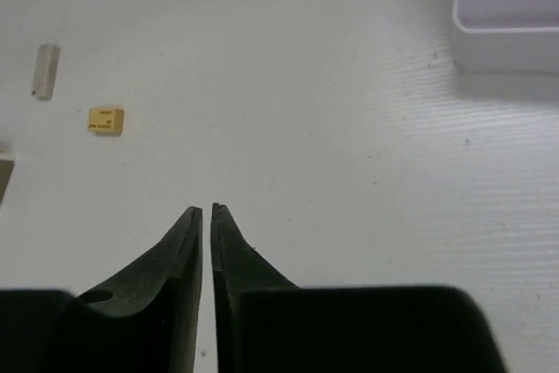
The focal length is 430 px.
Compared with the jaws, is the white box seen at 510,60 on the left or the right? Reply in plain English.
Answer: In the photo, the white box seen at 510,60 is found to the right of the gripper.
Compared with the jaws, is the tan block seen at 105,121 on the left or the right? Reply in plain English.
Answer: In the photo, the tan block seen at 105,121 is found to the left of the gripper.
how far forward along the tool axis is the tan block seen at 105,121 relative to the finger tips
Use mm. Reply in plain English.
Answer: Ignoring sideways offset, the tan block seen at 105,121 is ahead of the fingertips along the gripper's pointing direction by 192 millimetres.
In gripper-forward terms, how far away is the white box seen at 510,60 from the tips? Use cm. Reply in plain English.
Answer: The forward distance from the fingertips along the gripper's axis to the white box seen at 510,60 is 10.7 centimetres.
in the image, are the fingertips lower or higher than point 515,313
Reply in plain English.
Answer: The fingertips are higher in the image.
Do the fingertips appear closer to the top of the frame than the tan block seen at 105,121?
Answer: No.
